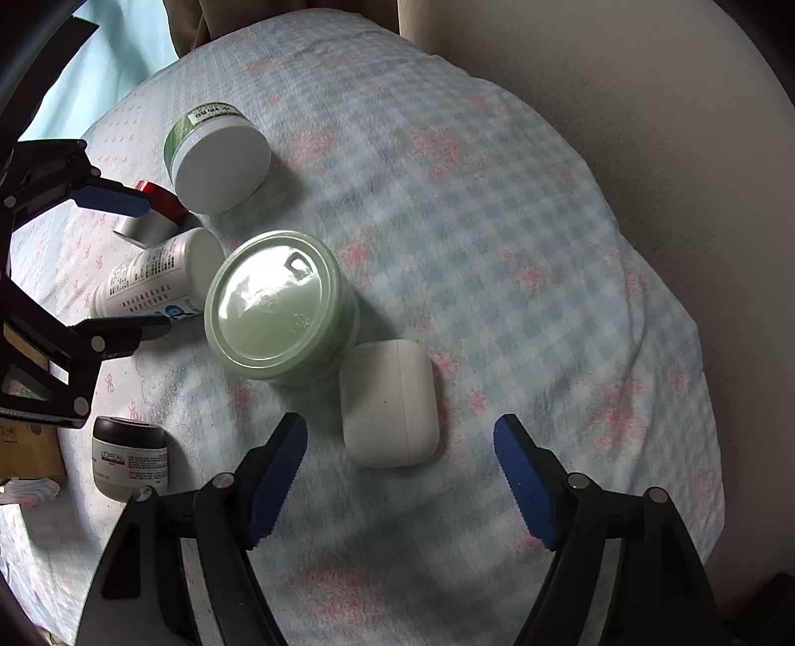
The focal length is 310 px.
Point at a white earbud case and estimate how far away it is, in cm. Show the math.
Pixel: (390, 403)
Edges: (381, 341), (395, 466)
Size in pixels = √((395 − 381)² + (466 − 341)²) = 126 px
Real size ≈ 5.8 cm
Distance from the camera = focal length × real size / size in pixels = 310 × 5.8 / 126 = 14.3 cm
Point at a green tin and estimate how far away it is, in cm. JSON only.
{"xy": [281, 313], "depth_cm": 12.0}
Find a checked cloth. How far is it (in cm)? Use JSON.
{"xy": [497, 224], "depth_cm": 16.8}
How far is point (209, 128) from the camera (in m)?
0.12
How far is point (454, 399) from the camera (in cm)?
14.5
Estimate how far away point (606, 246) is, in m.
0.17
